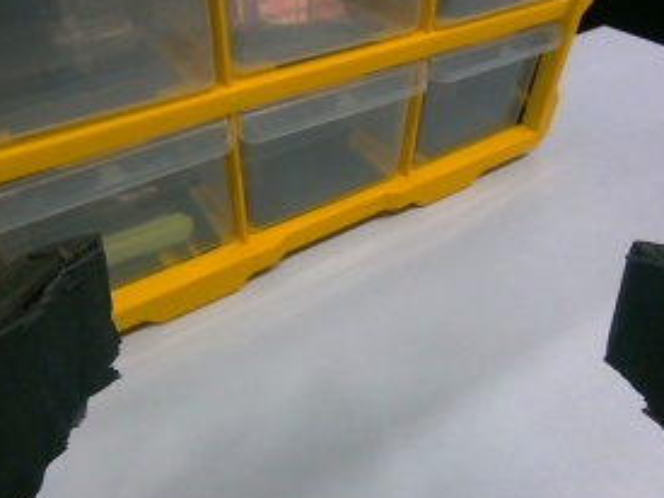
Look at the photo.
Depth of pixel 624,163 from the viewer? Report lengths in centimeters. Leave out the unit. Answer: 41.4
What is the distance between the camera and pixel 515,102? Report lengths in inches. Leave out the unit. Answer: 15.1
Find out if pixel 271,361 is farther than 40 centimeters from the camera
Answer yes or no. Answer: No
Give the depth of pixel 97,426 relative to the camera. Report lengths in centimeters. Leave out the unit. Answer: 24.0
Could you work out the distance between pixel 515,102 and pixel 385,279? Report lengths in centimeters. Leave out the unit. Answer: 17.4
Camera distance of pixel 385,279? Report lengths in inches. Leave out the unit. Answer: 12.4
